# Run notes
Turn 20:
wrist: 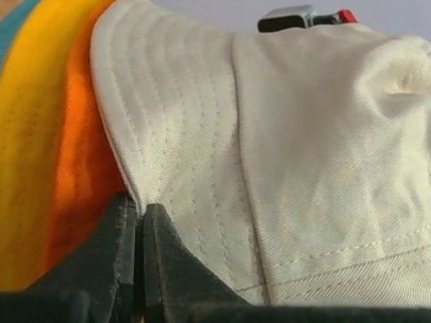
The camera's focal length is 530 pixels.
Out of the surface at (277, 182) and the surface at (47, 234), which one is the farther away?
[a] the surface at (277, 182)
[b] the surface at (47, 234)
a

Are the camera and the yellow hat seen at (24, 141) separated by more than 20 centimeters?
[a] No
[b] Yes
a

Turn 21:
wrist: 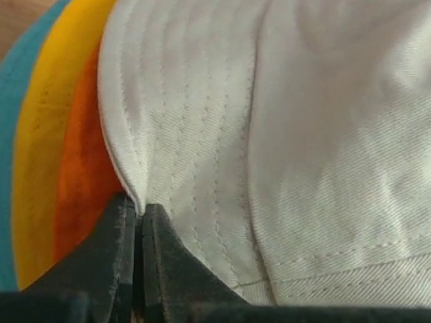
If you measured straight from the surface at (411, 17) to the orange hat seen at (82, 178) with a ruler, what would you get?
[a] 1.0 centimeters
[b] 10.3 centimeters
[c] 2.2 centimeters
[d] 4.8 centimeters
b

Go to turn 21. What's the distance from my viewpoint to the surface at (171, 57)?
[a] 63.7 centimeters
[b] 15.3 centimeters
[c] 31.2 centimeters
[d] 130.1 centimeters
b

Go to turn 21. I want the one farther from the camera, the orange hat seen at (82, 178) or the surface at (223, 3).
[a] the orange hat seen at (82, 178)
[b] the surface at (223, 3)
b

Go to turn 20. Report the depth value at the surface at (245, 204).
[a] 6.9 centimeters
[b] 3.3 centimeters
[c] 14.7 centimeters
c

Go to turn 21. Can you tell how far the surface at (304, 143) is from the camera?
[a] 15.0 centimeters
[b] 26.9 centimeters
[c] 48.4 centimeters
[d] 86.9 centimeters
a

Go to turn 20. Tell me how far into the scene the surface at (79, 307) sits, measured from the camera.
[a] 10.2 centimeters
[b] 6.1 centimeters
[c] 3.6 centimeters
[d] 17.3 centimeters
c

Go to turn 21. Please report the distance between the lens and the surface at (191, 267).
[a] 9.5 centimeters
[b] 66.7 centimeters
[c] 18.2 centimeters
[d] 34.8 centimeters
a

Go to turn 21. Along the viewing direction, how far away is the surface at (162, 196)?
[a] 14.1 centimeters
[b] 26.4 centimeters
a

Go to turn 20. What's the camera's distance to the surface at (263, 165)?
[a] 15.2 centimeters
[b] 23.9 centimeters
a

